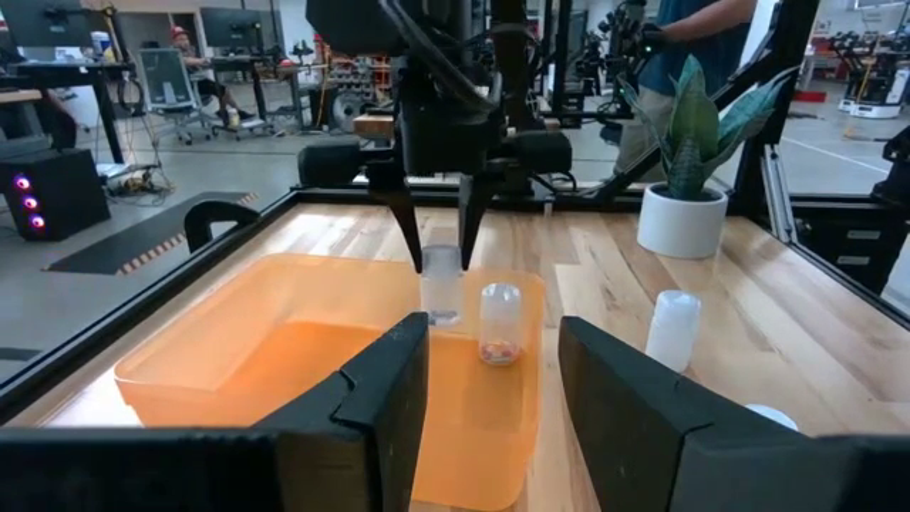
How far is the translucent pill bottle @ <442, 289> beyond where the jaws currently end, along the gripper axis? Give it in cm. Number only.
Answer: 24.2
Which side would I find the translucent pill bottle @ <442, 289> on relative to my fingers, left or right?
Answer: left
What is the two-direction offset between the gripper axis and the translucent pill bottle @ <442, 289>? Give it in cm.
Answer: left 2.4; down 9.2
